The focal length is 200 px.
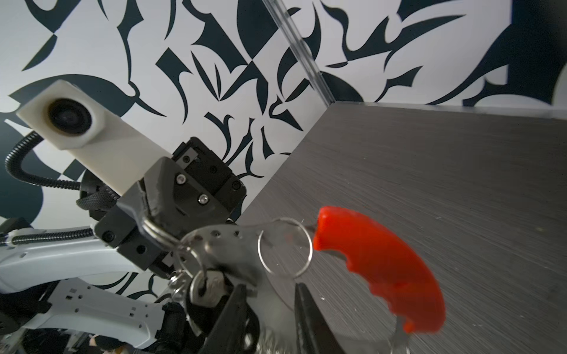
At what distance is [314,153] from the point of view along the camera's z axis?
2.101ft

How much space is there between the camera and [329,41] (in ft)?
1.887

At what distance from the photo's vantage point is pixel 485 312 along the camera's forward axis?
24.4 cm

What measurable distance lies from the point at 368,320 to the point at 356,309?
22 millimetres

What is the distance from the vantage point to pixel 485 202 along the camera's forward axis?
30.1cm

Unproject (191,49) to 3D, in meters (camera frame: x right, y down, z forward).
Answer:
(-0.223, -0.345, 0.559)

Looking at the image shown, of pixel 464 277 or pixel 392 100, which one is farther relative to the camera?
pixel 392 100

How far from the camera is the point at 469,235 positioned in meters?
0.292

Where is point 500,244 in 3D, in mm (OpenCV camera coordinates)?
(311, 82, 267)

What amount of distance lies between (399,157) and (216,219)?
441 mm

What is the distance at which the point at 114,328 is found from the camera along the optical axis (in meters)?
0.357

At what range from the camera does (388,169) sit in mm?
437

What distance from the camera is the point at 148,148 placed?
157 mm

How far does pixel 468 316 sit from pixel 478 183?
7.47 inches

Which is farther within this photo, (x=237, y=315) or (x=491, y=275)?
(x=491, y=275)

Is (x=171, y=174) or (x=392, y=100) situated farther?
(x=392, y=100)

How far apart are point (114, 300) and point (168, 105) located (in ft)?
1.531
